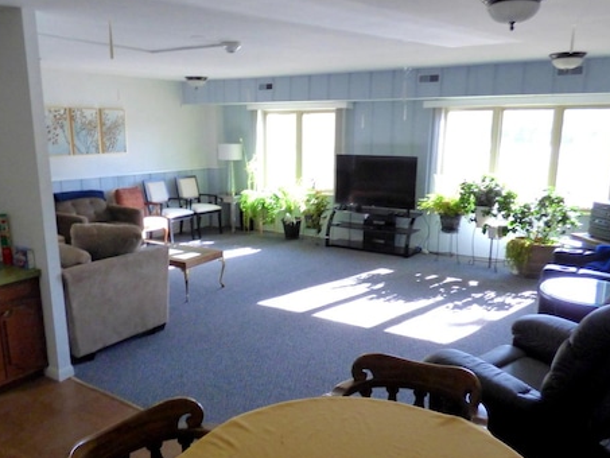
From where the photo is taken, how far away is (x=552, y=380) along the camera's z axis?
6.87 feet

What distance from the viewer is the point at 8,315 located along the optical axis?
324cm

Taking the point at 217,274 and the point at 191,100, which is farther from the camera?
the point at 191,100

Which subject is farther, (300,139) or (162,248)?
(300,139)

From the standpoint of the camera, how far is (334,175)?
7775 mm

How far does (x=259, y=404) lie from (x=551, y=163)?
487cm

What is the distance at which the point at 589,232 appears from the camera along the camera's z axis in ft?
18.2

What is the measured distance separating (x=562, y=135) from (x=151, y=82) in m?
5.73

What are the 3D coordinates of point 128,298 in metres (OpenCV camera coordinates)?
(-1.38, 0.54, 4.03)

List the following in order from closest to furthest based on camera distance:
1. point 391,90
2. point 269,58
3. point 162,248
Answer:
point 162,248 < point 269,58 < point 391,90

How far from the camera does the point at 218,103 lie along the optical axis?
8233 mm

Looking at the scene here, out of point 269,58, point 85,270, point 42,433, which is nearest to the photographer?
point 42,433

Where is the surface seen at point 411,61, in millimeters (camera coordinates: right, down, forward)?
(1155, -1818, 5881)

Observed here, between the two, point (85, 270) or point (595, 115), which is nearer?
point (85, 270)

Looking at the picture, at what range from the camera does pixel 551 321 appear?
2.88 meters

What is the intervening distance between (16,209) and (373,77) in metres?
4.69

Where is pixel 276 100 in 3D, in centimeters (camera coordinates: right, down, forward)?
(-41, -182, 758)

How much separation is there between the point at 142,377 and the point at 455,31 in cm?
332

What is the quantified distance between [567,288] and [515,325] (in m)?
1.01

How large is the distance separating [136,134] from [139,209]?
1455 mm

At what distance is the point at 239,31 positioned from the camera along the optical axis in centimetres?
393

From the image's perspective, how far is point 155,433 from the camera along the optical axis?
1.55 m

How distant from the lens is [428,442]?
149cm
